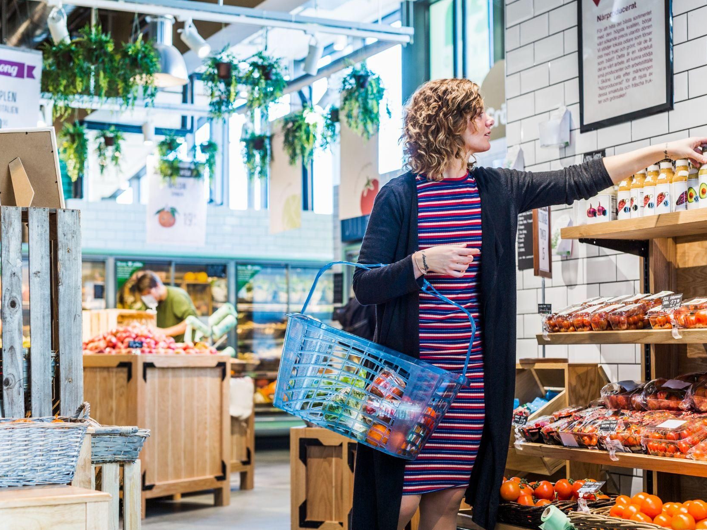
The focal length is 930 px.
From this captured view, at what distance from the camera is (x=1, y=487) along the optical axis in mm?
2042

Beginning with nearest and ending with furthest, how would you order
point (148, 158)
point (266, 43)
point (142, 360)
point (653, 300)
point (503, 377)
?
point (503, 377)
point (653, 300)
point (142, 360)
point (266, 43)
point (148, 158)

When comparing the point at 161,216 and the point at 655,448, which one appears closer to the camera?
the point at 655,448

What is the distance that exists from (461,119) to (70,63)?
534cm

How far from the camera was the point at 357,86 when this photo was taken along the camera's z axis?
7526 millimetres

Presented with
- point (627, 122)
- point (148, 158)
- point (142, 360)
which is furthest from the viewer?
point (148, 158)

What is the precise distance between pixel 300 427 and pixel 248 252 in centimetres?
699

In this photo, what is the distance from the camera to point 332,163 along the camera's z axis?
11.8 m

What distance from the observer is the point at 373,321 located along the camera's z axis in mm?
6364

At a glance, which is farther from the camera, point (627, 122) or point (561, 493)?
point (627, 122)

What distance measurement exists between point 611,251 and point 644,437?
5.14 feet

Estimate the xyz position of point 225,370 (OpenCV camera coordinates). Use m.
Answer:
(-0.93, 0.77, 6.75)

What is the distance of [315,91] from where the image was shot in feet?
39.7

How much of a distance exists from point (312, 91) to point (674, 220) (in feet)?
31.1

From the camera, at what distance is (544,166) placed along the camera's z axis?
15.3ft

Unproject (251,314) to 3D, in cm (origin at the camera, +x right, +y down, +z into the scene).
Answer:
(-124, 61, 1129)

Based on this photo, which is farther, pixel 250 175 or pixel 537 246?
pixel 250 175

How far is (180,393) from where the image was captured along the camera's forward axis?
6.42 metres

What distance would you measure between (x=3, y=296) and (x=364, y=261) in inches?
42.5

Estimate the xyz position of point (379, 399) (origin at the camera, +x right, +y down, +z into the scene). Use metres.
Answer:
(0.07, 0.35, 2.38)

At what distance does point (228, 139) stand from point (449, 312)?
11441mm

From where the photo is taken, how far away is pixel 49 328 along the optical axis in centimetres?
278

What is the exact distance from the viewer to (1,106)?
703 cm
